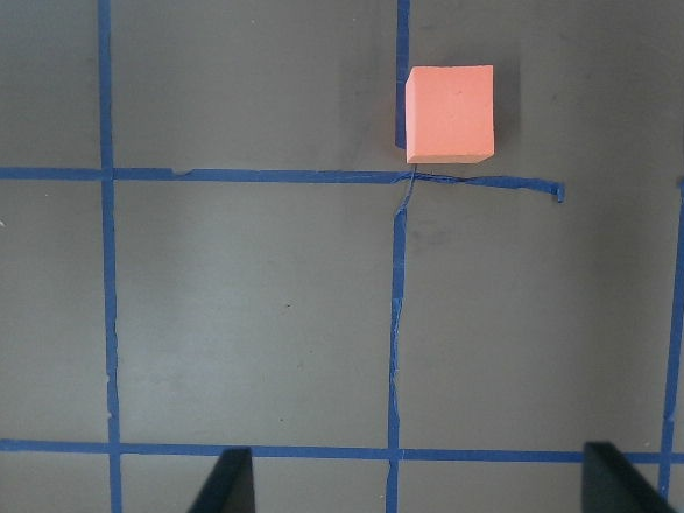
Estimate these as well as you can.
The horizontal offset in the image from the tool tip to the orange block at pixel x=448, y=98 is 3.8 centimetres to the right.
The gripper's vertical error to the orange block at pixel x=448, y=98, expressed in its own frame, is 15.0 centimetres up.
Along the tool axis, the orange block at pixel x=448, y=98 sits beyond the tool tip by 24.0 centimetres.
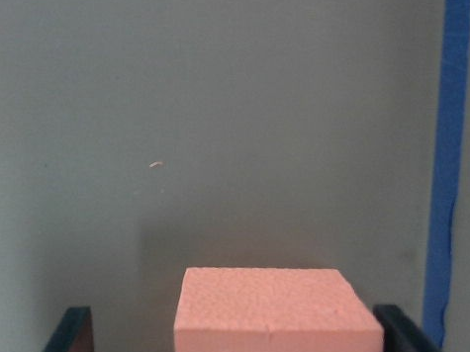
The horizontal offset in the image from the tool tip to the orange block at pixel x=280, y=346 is 1.2 centimetres to the right.
